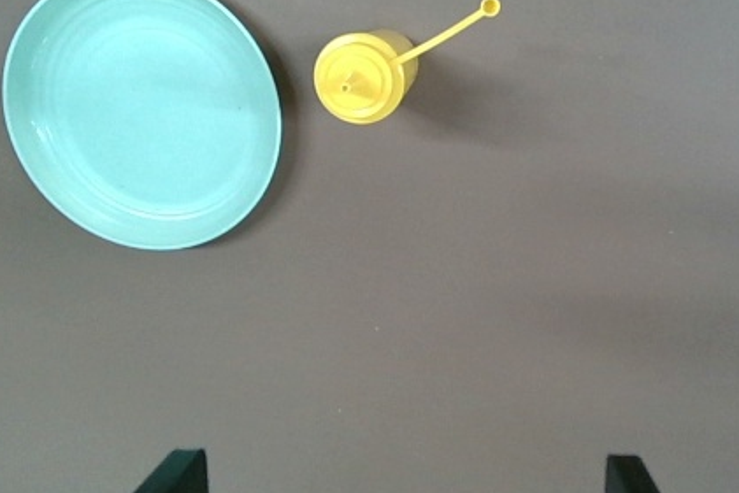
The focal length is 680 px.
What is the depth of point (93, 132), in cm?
50.2
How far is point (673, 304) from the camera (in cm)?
53.8
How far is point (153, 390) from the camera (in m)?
0.57
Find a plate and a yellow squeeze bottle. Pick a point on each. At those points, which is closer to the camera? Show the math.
Plate: pixel (143, 109), depth ≈ 49.8 cm
Yellow squeeze bottle: pixel (365, 71), depth ≈ 34.8 cm
Depths: 34.8 < 49.8
Closer to the camera: yellow squeeze bottle
